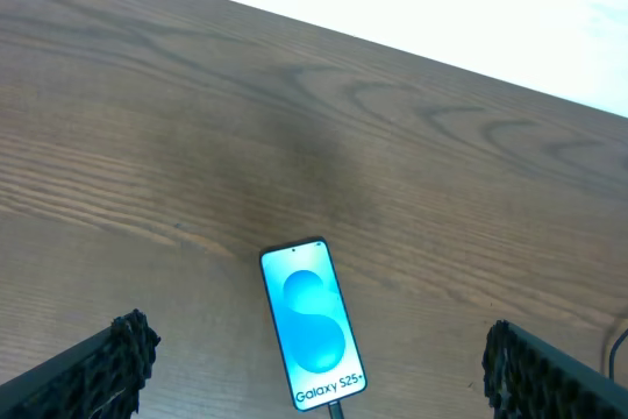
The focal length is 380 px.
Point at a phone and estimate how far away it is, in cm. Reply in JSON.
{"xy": [322, 362], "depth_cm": 36.9}
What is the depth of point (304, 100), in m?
0.487
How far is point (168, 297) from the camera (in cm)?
37.1
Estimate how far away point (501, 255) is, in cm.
46.6
